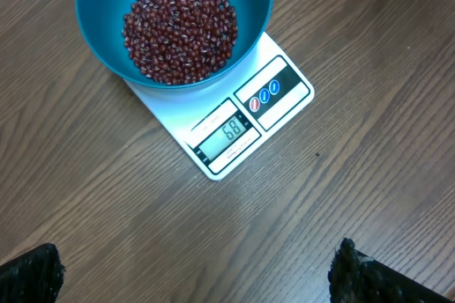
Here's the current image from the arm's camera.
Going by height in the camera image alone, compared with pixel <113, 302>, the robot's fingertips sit higher.
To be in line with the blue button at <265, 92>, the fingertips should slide 7 cm to the right.
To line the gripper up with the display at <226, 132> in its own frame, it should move 3 cm to the right and 4 cm down.
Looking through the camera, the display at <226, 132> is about 31 cm away.
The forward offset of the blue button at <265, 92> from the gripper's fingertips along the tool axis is 24 cm.
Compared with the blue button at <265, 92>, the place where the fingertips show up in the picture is lower.
